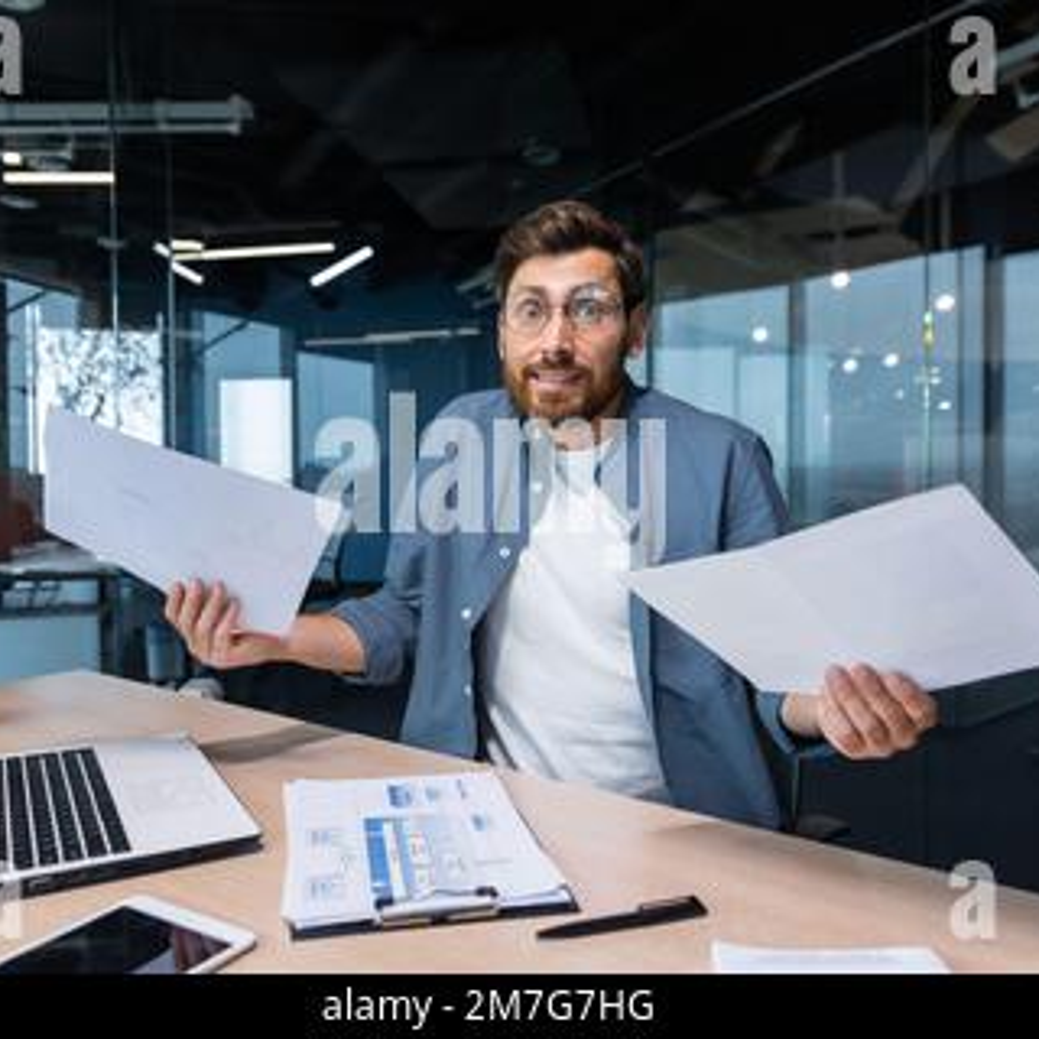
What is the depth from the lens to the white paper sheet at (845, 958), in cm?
83.1
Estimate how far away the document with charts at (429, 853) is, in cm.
103.8
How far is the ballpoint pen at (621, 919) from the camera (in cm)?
89.9
